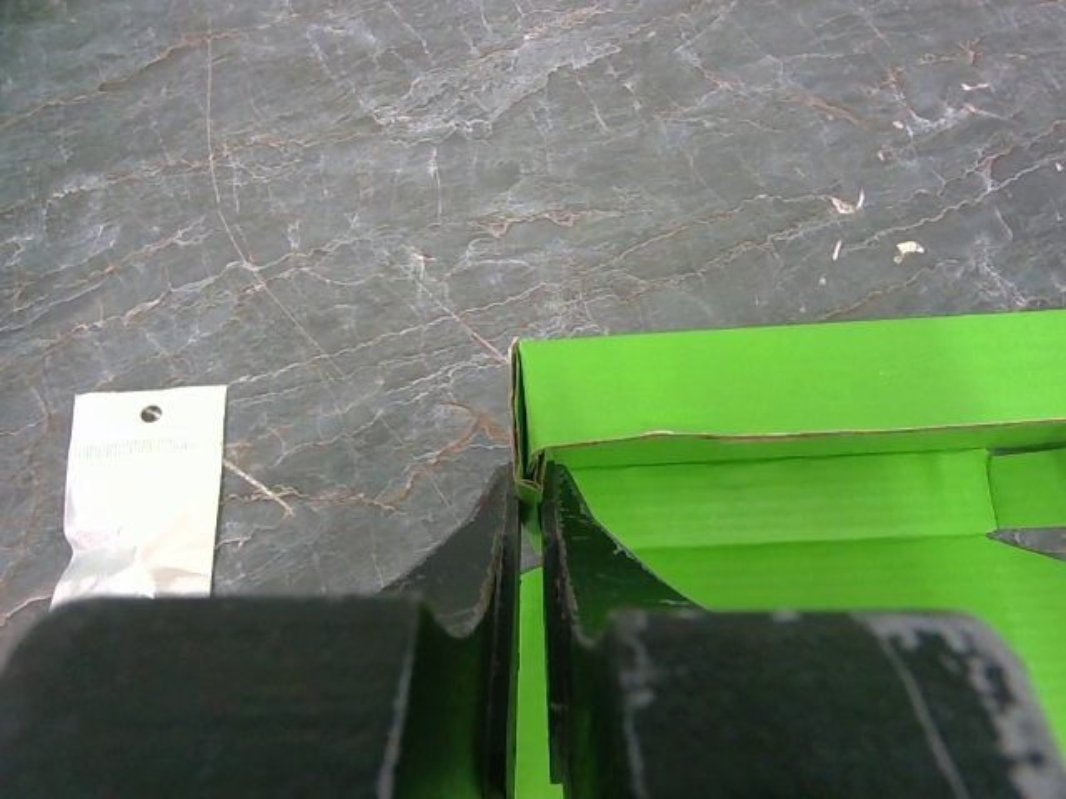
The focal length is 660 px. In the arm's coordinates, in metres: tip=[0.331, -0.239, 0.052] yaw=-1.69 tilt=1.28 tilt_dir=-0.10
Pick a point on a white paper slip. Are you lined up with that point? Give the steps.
White paper slip: pixel (145, 448)
Where the gripper would land, going straight down: (533, 486)
Gap right in the image ≈ -0.121 m
Gap up in the image ≈ 0.025 m
Image right, in the arm's axes = (cos(yaw), sin(yaw)) = (cos(-1.69), sin(-1.69)) = (-0.119, -0.993)
Image up, in the arm's axes = (-sin(yaw), cos(yaw)) = (0.993, -0.119)
Move = gap right × image right + gap up × image up = -0.121 × (-0.119, -0.993) + 0.025 × (0.993, -0.119) = (0.039, 0.117) m
Goal = tip + move = (0.331, -0.239) + (0.039, 0.117) = (0.370, -0.122) m
Distance to move = √(0.039² + 0.117²) = 0.123 m
Lined up (within 0.02 m)? 0.123 ≥ 0.02, so no
